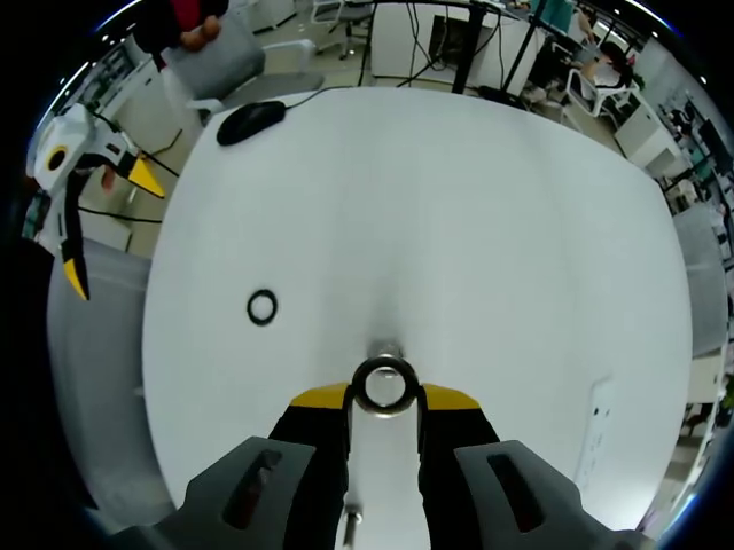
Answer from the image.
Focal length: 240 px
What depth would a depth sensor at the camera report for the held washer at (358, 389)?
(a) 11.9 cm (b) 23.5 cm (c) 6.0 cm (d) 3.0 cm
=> (a) 11.9 cm
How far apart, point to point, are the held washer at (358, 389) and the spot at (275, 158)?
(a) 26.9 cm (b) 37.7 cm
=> (a) 26.9 cm
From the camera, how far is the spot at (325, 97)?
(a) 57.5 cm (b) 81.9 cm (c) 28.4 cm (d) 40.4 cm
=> (c) 28.4 cm
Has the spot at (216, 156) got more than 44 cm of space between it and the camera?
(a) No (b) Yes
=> (a) No
